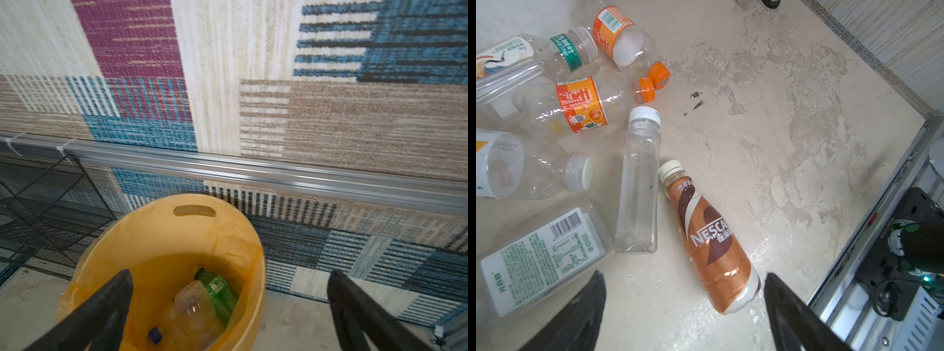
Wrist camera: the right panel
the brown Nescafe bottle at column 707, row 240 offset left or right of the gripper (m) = right by 0.024
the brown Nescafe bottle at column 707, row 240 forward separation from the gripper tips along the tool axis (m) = 0.088
